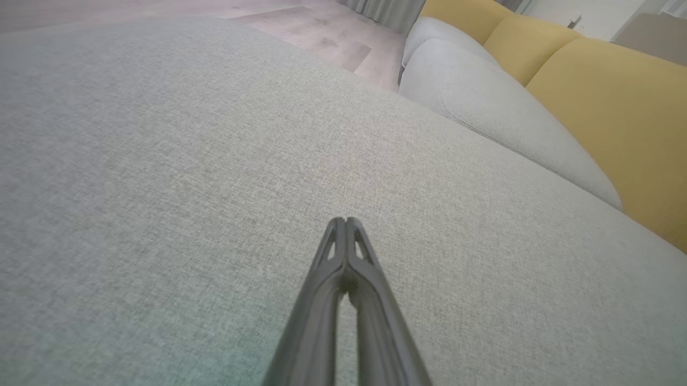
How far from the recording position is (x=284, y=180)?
0.171m

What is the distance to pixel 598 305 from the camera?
197 mm

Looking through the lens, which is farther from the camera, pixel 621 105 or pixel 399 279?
pixel 621 105

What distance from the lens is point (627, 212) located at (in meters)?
0.650

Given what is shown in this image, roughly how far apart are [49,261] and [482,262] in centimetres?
23.5

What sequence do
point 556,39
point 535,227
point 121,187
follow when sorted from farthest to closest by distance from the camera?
point 556,39 → point 535,227 → point 121,187

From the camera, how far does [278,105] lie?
8.94 inches

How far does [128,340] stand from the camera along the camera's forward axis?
3.93 inches

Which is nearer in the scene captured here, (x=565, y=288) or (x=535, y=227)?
(x=565, y=288)

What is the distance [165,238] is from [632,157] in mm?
1067

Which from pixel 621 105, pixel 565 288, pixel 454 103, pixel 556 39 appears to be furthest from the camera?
pixel 556 39

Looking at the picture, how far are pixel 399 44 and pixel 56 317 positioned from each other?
313.3 centimetres

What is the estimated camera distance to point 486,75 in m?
0.882

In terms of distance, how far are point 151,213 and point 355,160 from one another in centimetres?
13.8

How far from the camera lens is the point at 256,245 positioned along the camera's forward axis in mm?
138

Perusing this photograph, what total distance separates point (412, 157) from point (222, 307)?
7.70 inches

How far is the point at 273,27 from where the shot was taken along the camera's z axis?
5.143ft

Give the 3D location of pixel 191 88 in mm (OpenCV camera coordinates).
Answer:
(-120, -93, 205)

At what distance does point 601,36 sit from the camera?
1.417 m

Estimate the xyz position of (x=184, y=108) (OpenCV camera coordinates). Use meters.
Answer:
(-0.114, -0.070, 0.186)

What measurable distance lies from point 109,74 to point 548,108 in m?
1.482

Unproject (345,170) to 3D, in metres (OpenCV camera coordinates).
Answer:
(0.002, -0.027, 0.198)

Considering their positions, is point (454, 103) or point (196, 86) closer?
point (196, 86)
